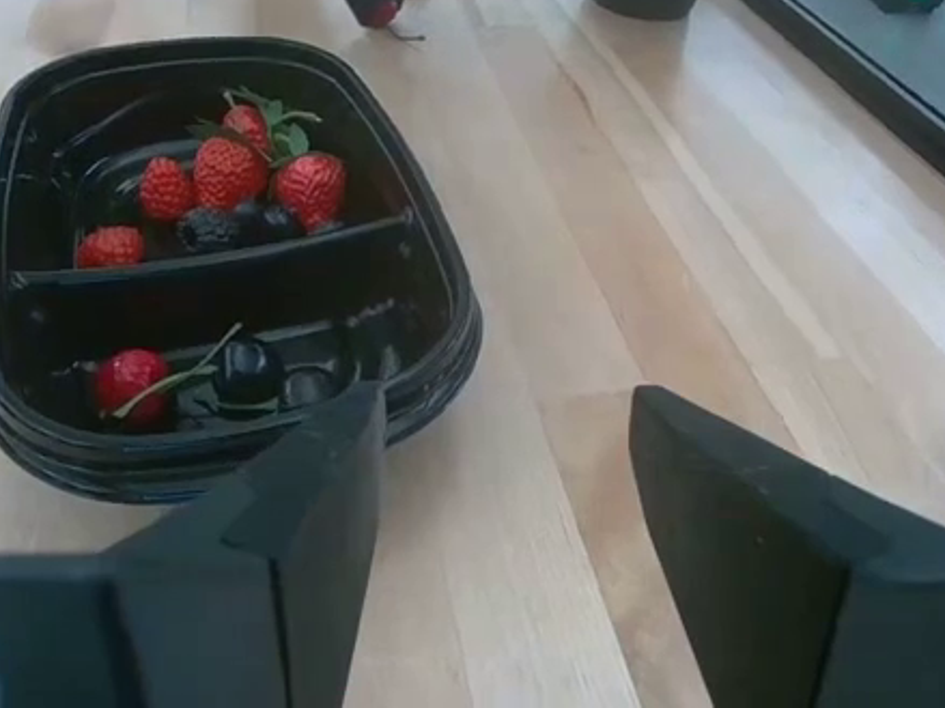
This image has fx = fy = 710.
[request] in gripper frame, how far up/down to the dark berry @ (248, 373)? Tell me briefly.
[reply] Move 41mm down.
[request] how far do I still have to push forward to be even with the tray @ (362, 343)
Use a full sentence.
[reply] Projected onto the approach axis, the distance from the fingertips to the tray @ (362, 343) comes to 154mm.
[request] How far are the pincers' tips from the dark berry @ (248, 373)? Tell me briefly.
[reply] Straight-line range from the fingertips to the dark berry @ (248, 373): 141mm.
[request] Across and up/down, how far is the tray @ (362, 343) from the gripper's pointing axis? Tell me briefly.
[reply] Go 40mm left and 47mm down.
